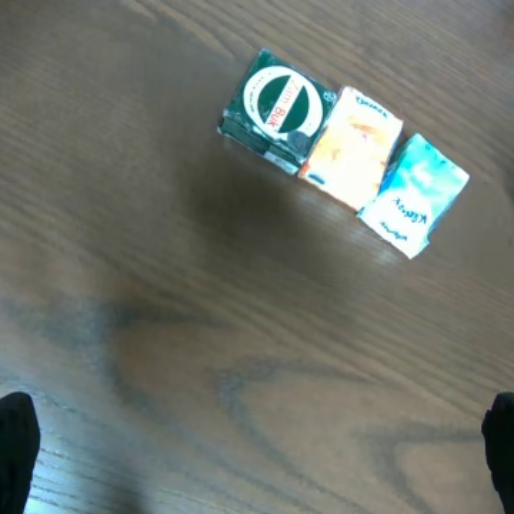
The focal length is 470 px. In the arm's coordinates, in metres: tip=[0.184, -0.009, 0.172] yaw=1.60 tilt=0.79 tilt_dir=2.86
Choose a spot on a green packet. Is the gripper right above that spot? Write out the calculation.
Green packet: pixel (277, 109)
Where the gripper would land: (159, 402)
Error right in the image ≈ 0.060 m
Error up in the image ≈ 0.186 m
Image right, in the arm's axes = (cos(yaw), sin(yaw)) = (cos(1.60), sin(1.60)) = (-0.029, 1.000)
Image up, in the arm's axes = (-sin(yaw), cos(yaw)) = (-1.000, -0.029)
Move = error right × image right + error up × image up = 0.060 × (-0.029, 1.000) + 0.186 × (-1.000, -0.029) = (-0.188, 0.055) m
New position = tip + move = (0.184, -0.009) + (-0.188, 0.055) = (-0.004, 0.046) m
Length of the move = √((-0.188)² + 0.055²) = 0.196 m
Lined up (within 0.02 m)? 0.196 ≥ 0.02, so no
